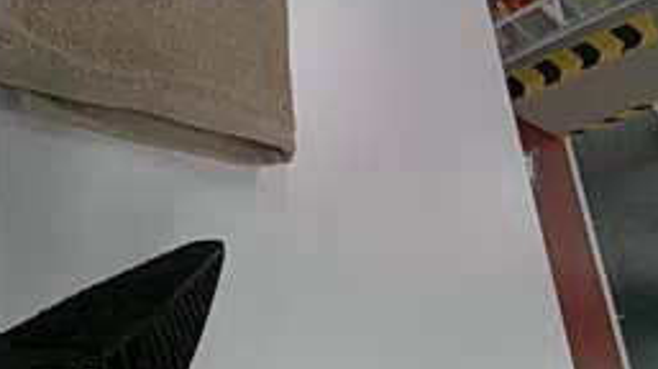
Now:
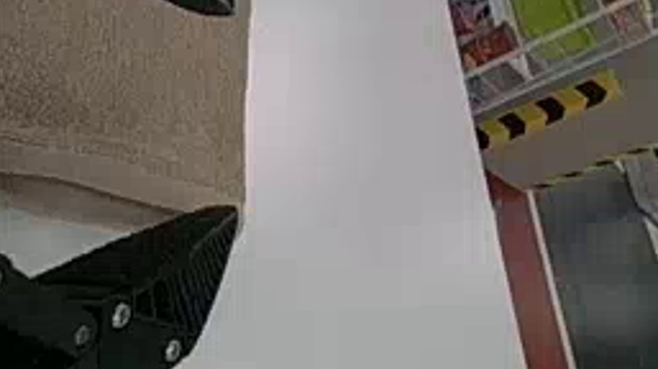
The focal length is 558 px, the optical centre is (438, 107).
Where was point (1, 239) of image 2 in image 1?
[102, 159]
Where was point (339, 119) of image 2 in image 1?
[375, 61]
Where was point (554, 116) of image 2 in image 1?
[589, 61]
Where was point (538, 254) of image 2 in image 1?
[577, 200]
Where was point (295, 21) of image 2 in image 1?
out of view
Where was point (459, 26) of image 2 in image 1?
out of view
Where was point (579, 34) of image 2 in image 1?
out of view
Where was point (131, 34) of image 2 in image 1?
out of view
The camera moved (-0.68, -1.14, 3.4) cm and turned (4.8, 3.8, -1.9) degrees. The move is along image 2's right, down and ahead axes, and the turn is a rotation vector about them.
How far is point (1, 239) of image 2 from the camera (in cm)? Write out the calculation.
In image 1: (102, 159)
Lens distortion: small
Without the rotation = (102, 159) rotated by (-4.8, -3.8, 1.9) degrees = (43, 198)
Parallax in x = 43 − 1 = 42 px
Pixels from centre = 43 − 438 = -395 px
Depth = (focal length × move right − pixels from centre × move ahead) ÷ parallax = (558 × (-0.68) − (-395) × 3.4) ÷ 42 = (-379.44 − (-1343)) ÷ 42 = 963.56 ÷ 42 = 22.9 cm
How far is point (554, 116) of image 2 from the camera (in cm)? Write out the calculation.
In image 1: (589, 61)
Lens distortion: small
Without the rotation = (589, 61) rotated by (-4.8, -3.8, 1.9) degrees = (550, 113)
Parallax in x = 550 − 554 = -4 px, too small to triangulate
Depth ≈ 247.2 cm
